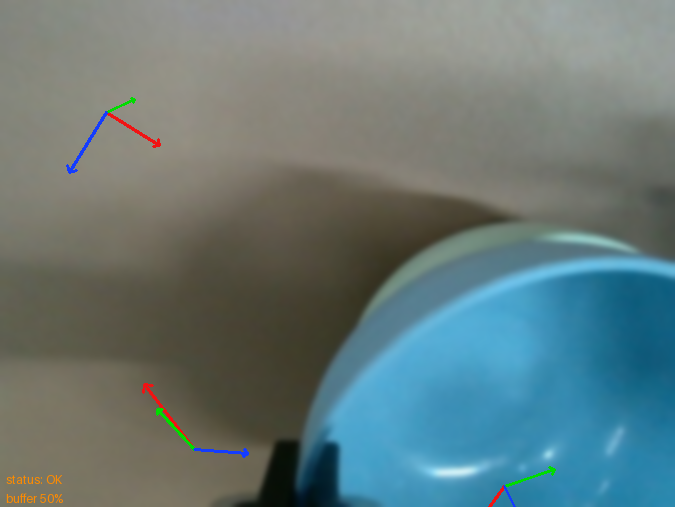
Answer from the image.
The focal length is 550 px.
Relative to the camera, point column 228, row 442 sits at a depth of 251mm.
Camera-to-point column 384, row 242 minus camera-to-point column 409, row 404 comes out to 34mm.
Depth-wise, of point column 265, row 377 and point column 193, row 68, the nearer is point column 193, row 68.
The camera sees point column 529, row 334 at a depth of 189mm.
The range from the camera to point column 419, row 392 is 190mm.
